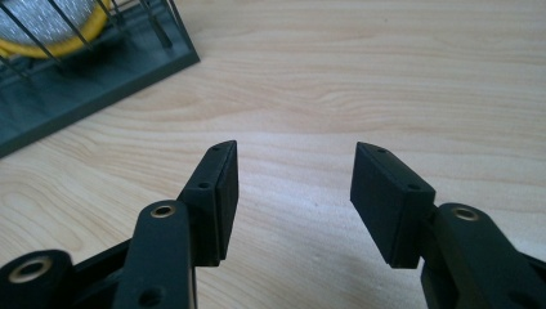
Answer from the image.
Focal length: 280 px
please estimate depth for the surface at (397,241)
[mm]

Approx. 76 mm

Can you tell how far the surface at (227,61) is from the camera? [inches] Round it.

Approx. 10 in

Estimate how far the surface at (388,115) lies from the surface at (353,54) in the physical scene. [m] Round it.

Approx. 0.07 m

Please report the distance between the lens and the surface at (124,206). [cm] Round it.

Approx. 18 cm

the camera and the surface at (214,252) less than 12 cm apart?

Yes

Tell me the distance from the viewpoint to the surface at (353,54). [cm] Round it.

Approx. 22 cm

